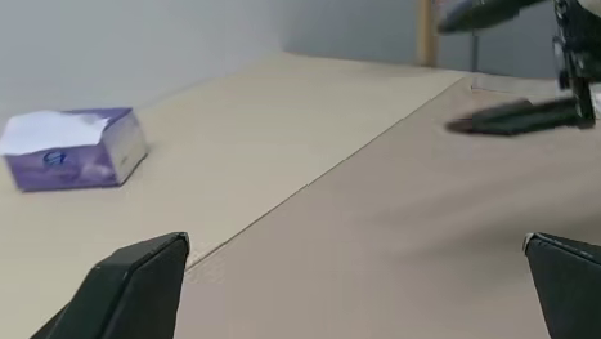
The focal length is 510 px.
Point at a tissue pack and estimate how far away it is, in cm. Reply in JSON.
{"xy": [71, 150], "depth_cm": 49.4}
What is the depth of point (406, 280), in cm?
34.0
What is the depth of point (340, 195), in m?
0.460
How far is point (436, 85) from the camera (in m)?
0.740
